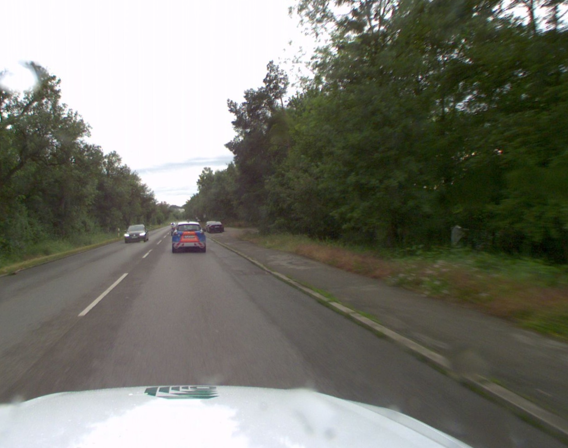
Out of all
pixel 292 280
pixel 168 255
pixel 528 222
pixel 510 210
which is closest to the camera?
pixel 292 280

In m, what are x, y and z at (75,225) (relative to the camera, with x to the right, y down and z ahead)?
(-18.22, 0.15, 35.43)

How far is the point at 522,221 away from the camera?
1262 cm

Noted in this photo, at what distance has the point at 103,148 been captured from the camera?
3363 cm

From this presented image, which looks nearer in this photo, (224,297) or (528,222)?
(224,297)

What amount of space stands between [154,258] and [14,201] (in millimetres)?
10659

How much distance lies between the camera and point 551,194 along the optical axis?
12.3 meters

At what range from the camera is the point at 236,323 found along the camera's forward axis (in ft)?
21.5

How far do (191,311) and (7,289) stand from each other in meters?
6.00

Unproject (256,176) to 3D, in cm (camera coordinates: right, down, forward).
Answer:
(-227, -342, 3248)

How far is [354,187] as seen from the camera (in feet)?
48.4

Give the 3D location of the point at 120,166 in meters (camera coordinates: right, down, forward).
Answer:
(-20.31, -7.10, 51.55)

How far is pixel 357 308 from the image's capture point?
758 centimetres

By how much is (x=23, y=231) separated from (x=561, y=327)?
22.5 m

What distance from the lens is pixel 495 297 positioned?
24.5 feet

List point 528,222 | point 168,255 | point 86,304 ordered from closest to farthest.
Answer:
point 86,304 < point 528,222 < point 168,255

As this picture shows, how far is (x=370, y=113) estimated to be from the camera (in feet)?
48.1

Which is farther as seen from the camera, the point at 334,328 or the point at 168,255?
the point at 168,255

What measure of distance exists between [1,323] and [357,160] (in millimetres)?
11908

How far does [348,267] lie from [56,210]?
88.4 ft

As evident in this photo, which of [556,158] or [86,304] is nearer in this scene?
[86,304]

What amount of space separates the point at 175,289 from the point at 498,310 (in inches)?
231

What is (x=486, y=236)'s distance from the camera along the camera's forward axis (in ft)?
70.7
